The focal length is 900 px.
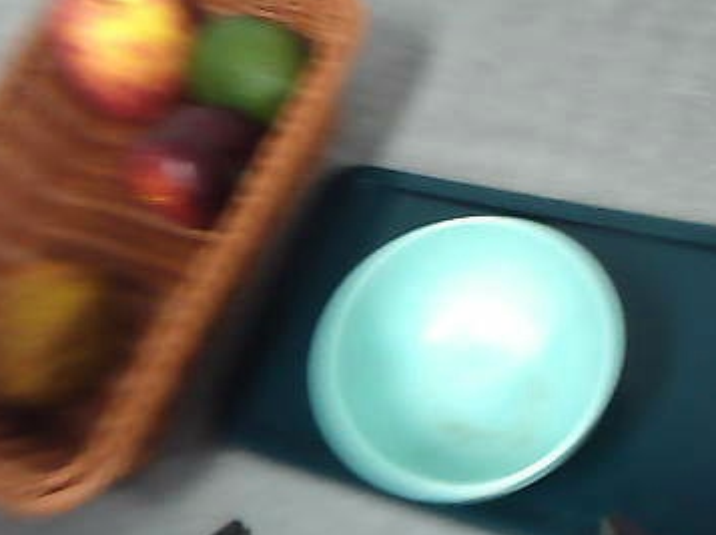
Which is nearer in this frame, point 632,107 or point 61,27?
point 632,107

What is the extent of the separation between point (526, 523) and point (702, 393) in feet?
0.308

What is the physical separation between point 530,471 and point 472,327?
97mm

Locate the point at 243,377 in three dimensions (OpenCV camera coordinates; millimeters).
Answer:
(-56, 54, 446)

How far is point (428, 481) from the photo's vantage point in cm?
34.2

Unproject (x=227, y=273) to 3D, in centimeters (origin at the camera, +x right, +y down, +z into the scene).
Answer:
(-5.9, 0.3, 41.4)

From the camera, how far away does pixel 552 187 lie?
0.452 m

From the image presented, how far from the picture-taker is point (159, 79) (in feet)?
1.645

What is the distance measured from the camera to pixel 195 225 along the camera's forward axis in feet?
1.531

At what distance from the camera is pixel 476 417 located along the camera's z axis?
0.399 meters

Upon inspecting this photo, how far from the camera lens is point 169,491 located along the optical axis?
42.9cm

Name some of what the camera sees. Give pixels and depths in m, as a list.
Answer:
- dark red fruit (181,167): 0.444 m
- yellowish fruit (43,329): 0.423 m
- bowl (468,355): 0.413 m
- red-and-yellow apple (123,41): 0.497 m
- green fruit (245,65): 0.468 m

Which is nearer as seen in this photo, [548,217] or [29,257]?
[548,217]

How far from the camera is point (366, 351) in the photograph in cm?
39.5

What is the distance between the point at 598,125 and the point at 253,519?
0.260m

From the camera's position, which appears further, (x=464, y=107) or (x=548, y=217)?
(x=464, y=107)

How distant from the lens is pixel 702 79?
0.459m

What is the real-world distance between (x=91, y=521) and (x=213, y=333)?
0.347 ft
